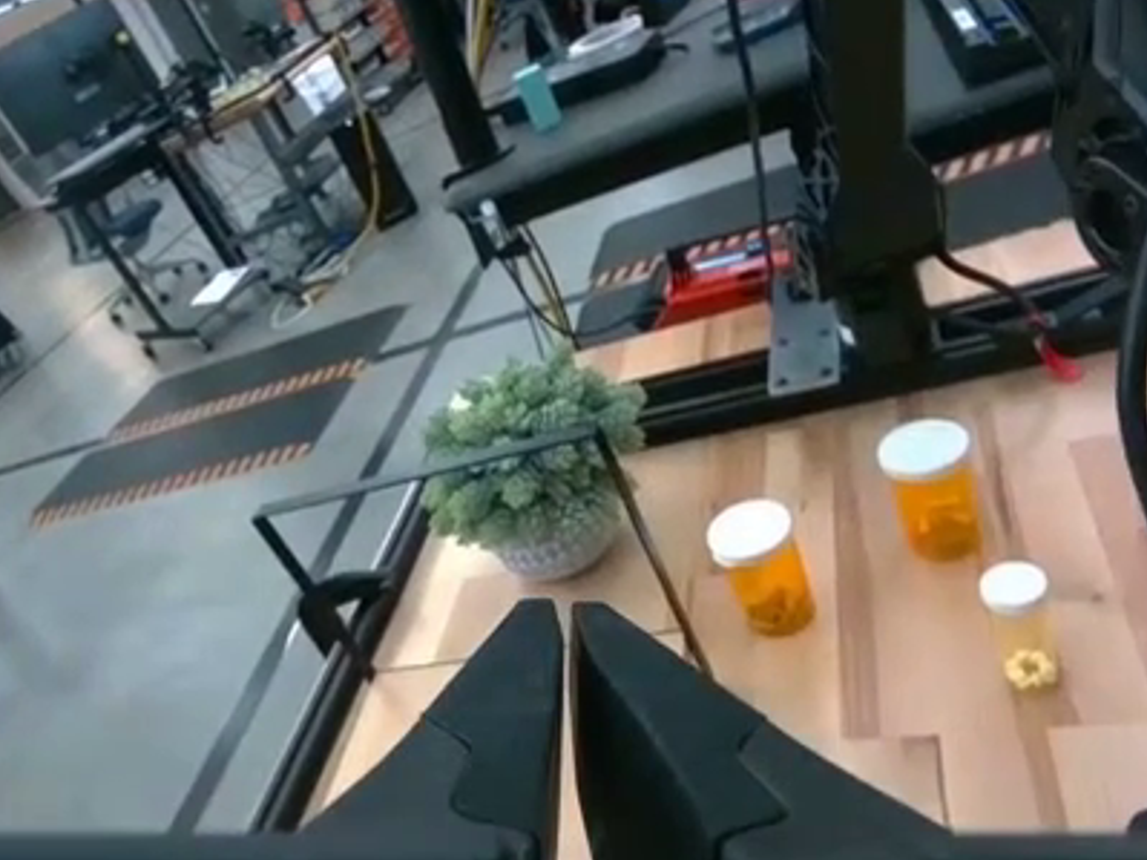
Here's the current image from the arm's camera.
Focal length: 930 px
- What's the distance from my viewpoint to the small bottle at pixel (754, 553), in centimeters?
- 48.1 centimeters.
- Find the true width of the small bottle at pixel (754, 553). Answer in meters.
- 0.039 meters.
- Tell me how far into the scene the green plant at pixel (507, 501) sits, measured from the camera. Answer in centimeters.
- 56.4 centimeters.
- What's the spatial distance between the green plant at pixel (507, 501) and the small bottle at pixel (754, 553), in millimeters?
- 152 millimeters.
